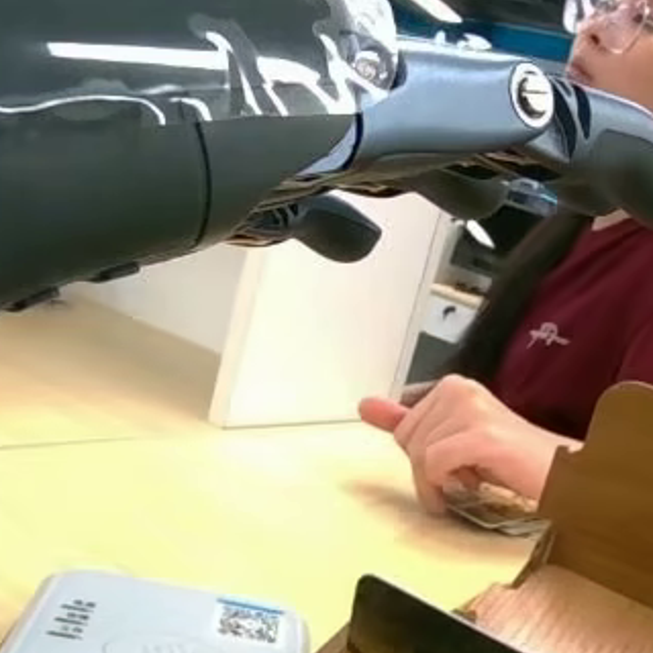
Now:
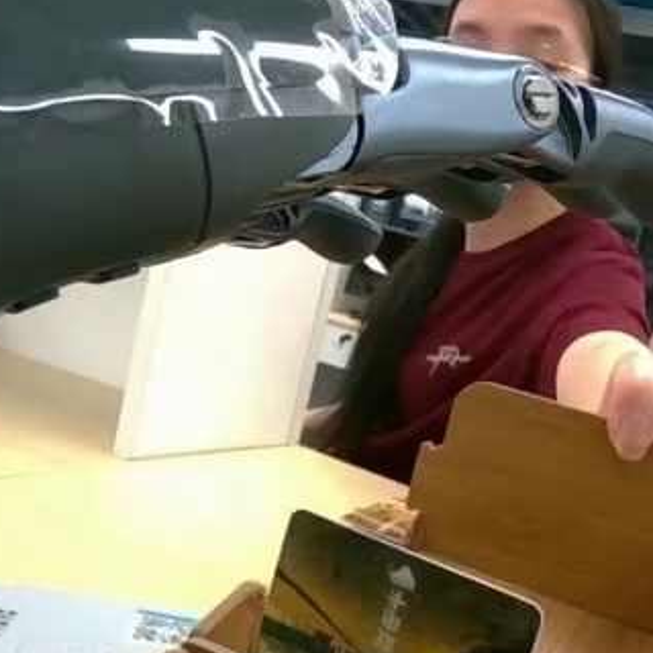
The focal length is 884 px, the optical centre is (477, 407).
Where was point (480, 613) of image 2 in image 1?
moved
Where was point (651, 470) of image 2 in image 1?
out of view
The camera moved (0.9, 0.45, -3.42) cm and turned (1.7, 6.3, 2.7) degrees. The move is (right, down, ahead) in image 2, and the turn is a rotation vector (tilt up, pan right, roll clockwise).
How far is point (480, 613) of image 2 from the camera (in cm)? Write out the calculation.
In image 1: it moved, so can't triangulate
Estimated depth ~ 14.5 cm
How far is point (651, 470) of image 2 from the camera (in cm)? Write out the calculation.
In image 1: out of view, so can't triangulate
Estimated depth ~ 25.2 cm
